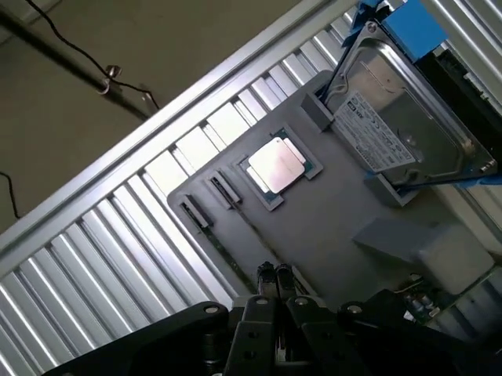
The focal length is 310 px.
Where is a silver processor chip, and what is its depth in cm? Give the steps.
Position in the image: (277, 164)
Edges: (255, 182), (296, 148)
Size in pixels = √((296 − 255)² + (182 − 148)²) = 53 px
Real size ≈ 4.9 cm
Distance = focal length × real size / size in pixels = 310 × 4.9 / 53 = 28.7 cm
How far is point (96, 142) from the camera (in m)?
1.217
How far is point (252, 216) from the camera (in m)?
0.293
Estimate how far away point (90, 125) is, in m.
1.226
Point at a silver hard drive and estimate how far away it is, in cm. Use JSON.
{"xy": [404, 117], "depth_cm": 17.6}
